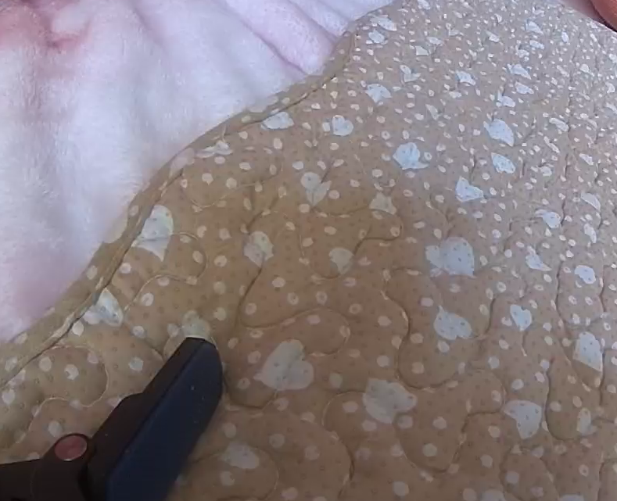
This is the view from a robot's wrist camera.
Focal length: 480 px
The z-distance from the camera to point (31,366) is 10 centimetres.
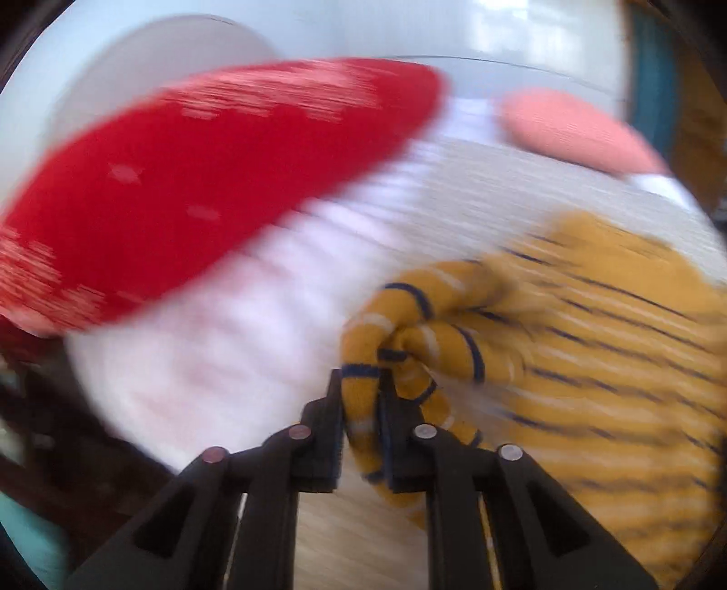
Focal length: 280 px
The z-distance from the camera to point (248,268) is 32 centimetres.
